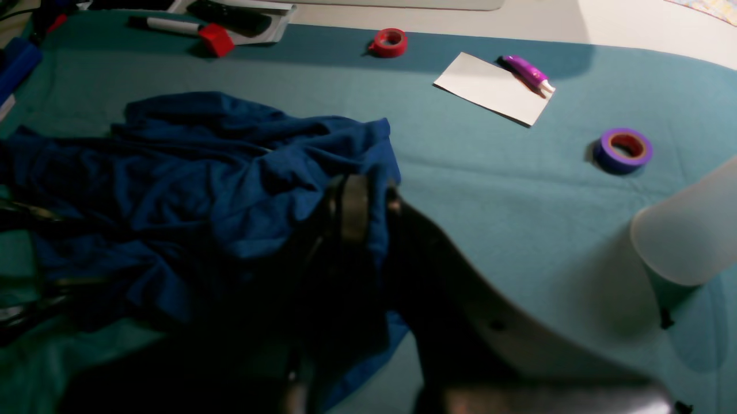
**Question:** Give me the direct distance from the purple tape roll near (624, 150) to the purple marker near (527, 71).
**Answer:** 5.8 in

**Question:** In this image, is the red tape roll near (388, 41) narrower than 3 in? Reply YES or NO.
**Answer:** YES

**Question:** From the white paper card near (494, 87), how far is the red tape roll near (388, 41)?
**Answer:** 6.6 in

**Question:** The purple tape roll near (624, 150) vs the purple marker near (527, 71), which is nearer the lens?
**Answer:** The purple tape roll

